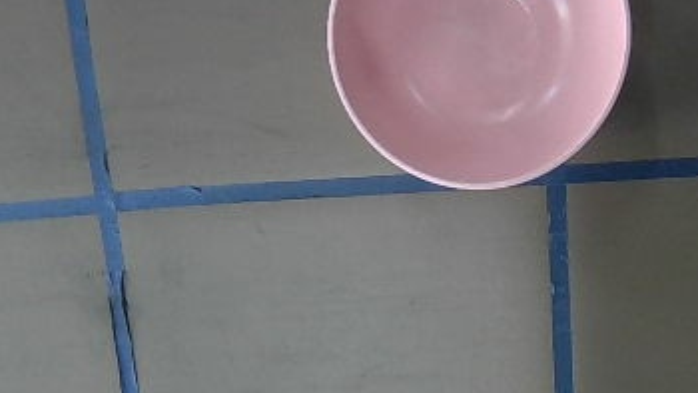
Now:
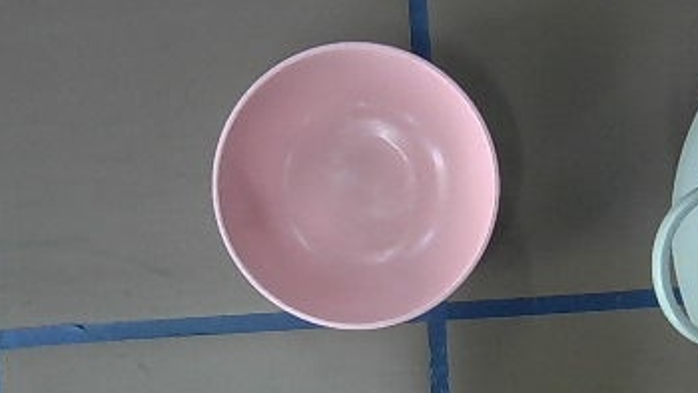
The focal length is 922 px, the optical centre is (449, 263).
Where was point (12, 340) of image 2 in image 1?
[132, 201]
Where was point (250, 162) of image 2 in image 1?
[365, 14]
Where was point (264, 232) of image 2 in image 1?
[380, 89]
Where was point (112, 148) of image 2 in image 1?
[223, 4]
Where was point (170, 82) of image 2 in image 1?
out of view
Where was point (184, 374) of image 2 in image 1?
[300, 237]
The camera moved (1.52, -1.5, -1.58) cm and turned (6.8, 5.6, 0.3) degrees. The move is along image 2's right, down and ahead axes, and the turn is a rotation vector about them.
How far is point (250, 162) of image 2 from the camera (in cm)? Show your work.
Match in image 1: (365, 14)
Lens distortion: small
With the camera's turn undone = (365, 14) rotated by (-6.8, -5.6, -0.3) degrees = (275, 126)
Disparity in y = 126 - 162 = -36 px
Pixels from centre = 126 - 263 = -137 px
Depth = (focal length * move down - pixels from centre * move ahead) / disparity = (922 * (-1.5) - (-137) * (-1.58)) / (-36) = (-1383 - 216.46) / (-36) = -1599.46 / (-36) = 44.4 cm
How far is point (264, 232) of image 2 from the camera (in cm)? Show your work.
Match in image 1: (380, 89)
Lens distortion: small
With the camera's turn undone = (380, 89) rotated by (-6.8, -5.6, -0.3) degrees = (289, 200)
Disparity in y = 200 - 232 = -32 px
Pixels from centre = 200 - 263 = -63 px
Depth = (focal length * move down - pixels from centre * move ahead) / disparity = (922 * (-1.5) - (-63) * (-1.58)) / (-32) = (-1383 - 99.54) / (-32) = -1482.54 / (-32) = 46.3 cm
